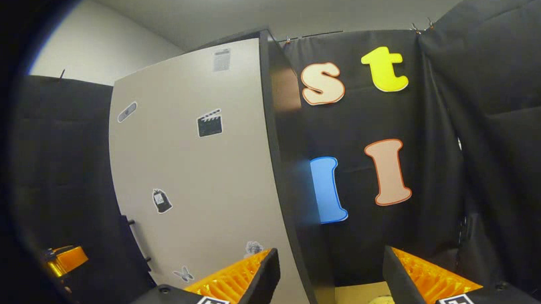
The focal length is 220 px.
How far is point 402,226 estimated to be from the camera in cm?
72.1

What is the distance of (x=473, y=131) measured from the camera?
496 millimetres

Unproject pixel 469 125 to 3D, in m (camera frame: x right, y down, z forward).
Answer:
(0.700, -0.124, 0.516)

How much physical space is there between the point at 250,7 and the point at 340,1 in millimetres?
922

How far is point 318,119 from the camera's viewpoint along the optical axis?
34.41 inches

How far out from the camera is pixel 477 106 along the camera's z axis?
451 millimetres

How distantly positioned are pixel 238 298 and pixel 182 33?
3.044 m

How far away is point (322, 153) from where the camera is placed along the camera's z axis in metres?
0.847

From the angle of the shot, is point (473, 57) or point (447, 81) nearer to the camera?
point (473, 57)

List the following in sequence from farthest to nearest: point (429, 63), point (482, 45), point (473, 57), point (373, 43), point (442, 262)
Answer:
1. point (373, 43)
2. point (429, 63)
3. point (442, 262)
4. point (473, 57)
5. point (482, 45)

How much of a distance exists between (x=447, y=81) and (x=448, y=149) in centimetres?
33.5

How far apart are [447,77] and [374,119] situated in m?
0.394

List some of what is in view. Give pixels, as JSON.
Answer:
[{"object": "cabinet", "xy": [285, 135]}]

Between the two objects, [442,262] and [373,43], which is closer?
[442,262]

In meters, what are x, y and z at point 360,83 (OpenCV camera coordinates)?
(0.382, -0.355, 0.848)

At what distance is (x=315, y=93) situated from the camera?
89.5cm

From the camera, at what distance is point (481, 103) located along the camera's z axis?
42.7 centimetres

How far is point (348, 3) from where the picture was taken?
1.496 meters
